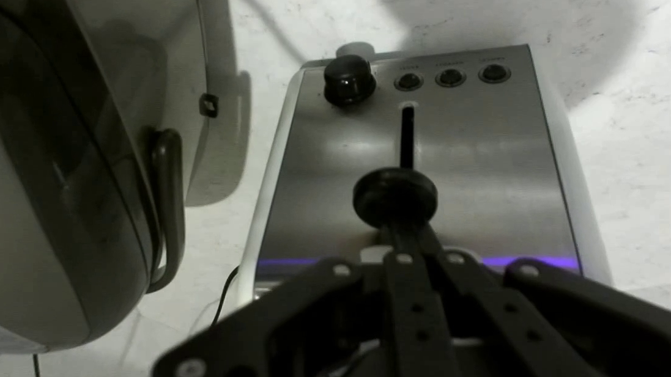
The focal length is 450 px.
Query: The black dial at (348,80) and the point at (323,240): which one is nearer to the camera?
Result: The point at (323,240)
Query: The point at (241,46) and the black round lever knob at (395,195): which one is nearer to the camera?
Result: The black round lever knob at (395,195)
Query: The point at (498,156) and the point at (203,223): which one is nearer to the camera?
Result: The point at (498,156)
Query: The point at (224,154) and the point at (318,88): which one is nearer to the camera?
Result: The point at (318,88)
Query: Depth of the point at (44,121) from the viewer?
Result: About 134mm
